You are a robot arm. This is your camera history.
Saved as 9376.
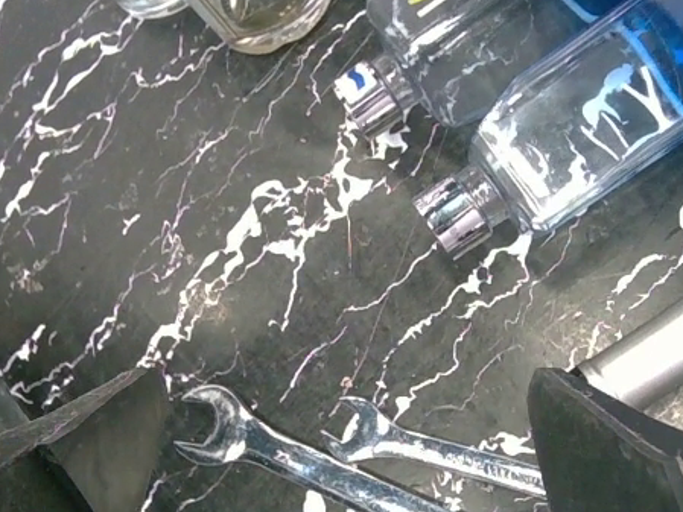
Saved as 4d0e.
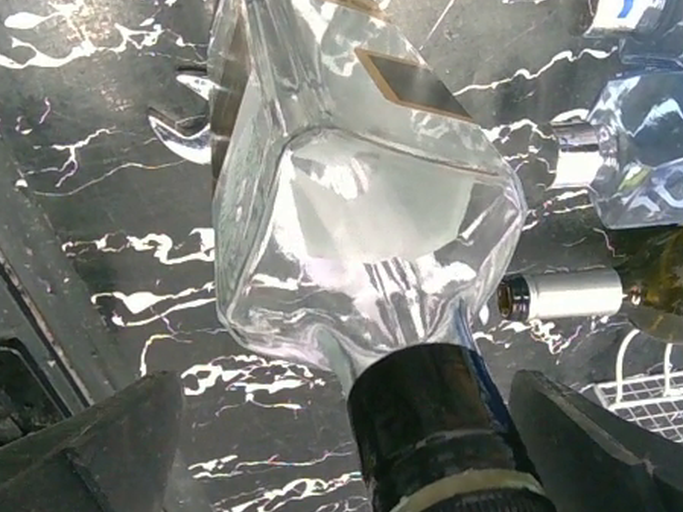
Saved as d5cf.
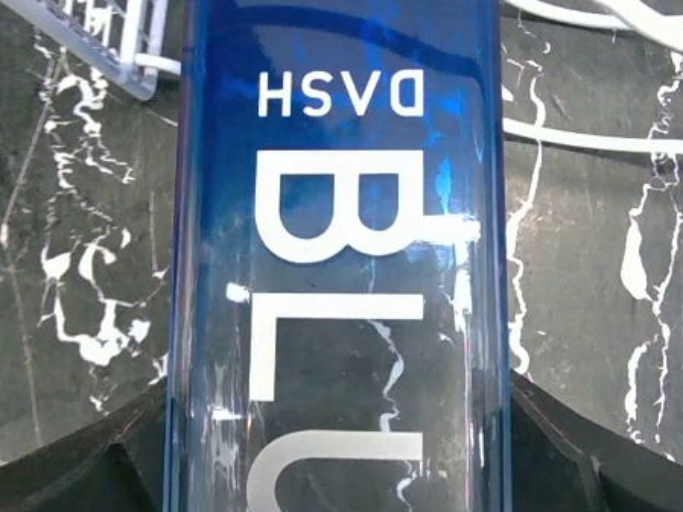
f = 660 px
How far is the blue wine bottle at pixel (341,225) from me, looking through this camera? 11.4 cm.
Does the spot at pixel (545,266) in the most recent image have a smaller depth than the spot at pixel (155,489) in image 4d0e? No.
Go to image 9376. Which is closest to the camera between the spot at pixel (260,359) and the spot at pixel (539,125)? The spot at pixel (539,125).
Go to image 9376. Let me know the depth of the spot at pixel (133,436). 12.6 cm.
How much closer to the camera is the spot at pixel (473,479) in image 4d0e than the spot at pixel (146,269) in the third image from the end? 31.2 cm.
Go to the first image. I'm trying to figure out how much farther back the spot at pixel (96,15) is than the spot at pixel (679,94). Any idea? 24.1 cm.
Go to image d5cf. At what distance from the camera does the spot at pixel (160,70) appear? 21.6 cm.
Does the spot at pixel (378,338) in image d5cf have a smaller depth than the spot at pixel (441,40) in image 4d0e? Yes.
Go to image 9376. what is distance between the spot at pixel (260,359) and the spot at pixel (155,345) 7.2 cm.
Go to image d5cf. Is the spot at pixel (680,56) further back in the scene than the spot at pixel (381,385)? Yes.
